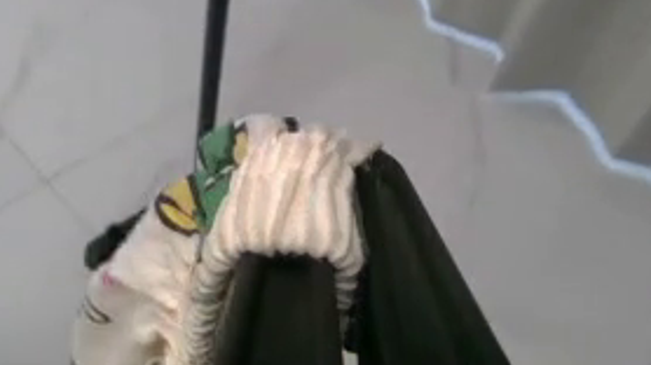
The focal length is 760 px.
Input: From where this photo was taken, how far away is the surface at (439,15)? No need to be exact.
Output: approximately 1.5 metres
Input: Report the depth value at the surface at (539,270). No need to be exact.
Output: approximately 1.2 metres
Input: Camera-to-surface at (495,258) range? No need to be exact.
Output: approximately 1.2 metres
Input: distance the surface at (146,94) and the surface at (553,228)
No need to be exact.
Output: approximately 0.7 metres
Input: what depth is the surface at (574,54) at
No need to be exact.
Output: approximately 1.3 metres
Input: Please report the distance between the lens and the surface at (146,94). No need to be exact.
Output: approximately 1.2 metres
